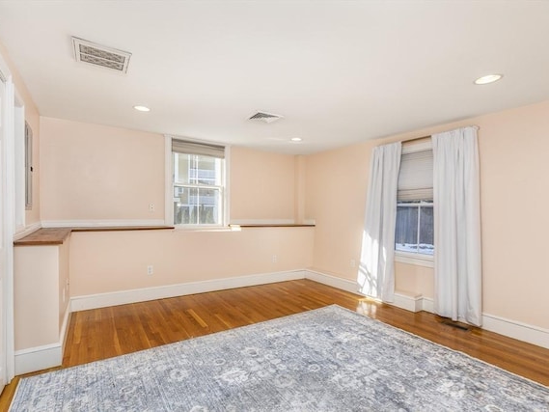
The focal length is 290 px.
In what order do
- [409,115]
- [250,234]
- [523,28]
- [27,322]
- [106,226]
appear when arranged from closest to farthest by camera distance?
1. [523,28]
2. [27,322]
3. [409,115]
4. [106,226]
5. [250,234]

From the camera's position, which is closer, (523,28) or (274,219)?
(523,28)

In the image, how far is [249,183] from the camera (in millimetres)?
5097

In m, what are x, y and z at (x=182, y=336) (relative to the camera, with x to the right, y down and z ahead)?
(-0.93, 1.32, 2.88)

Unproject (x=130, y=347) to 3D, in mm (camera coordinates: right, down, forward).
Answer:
(-1326, 1308, 2617)

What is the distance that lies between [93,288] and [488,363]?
428 centimetres

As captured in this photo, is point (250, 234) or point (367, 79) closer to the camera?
point (367, 79)

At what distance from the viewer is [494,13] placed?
1.56m

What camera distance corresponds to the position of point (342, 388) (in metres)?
2.07

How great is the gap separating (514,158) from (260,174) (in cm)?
355

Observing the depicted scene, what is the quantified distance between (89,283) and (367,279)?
12.4 feet

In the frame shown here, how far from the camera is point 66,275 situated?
3.12 meters

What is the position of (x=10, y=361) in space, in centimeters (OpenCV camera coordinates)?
(-194, 114, 207)

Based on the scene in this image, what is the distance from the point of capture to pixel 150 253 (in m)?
3.95

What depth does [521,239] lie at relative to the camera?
9.67 ft

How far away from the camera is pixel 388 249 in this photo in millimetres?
4019

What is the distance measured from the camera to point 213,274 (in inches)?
177

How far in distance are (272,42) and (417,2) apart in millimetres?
832

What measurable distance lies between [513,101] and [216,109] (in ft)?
9.73

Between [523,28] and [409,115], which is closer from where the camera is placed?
[523,28]

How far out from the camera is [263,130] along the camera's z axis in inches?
154

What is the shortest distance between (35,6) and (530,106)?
4080mm

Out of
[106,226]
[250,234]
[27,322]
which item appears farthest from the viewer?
[250,234]
